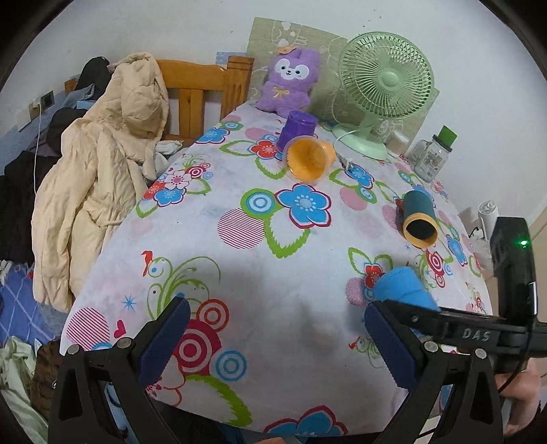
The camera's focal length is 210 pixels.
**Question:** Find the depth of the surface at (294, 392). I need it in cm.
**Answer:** The surface at (294, 392) sits about 15.0cm away.

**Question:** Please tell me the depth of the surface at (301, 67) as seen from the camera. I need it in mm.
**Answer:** The camera is 413mm from the surface at (301, 67).

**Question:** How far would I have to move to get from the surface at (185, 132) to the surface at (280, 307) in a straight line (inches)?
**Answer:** Close to 28.2in.

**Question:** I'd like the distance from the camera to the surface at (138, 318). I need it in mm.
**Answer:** The depth is 157mm.

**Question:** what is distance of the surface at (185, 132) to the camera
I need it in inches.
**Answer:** Depth: 25.3in.

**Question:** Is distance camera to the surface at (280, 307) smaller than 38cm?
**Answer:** Yep

